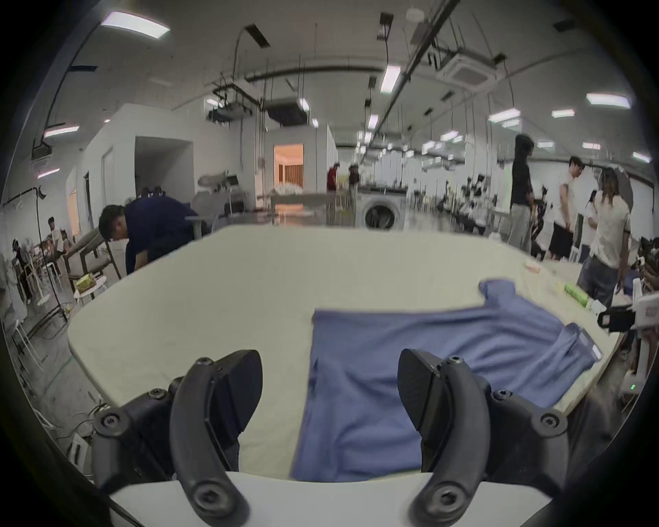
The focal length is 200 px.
How far does the point at (342, 426) lie from the point of view of this shot?
Options: 0.27 m | 0.19 m
0.19 m
Tell me: the point at (295, 119) or the point at (204, 199), which is nearer the camera?
Options: the point at (204, 199) | the point at (295, 119)
the point at (204, 199)
How far is the point at (336, 259) from where the picture was taken?
Options: 1.50 m | 0.31 m | 0.68 m
0.68 m
What depth would a depth sensor at the camera report for the point at (212, 115)?
Options: 2.10 m | 4.12 m | 15.91 m | 8.10 m
4.12 m
From where the camera sits, does the point at (324, 194) lie nearer than the point at (254, 315)?
Options: Yes | No
No
How much is the distance from the point at (204, 199) to the point at (324, 194)?
Options: 1.25 m | 2.70 m
1.25 m
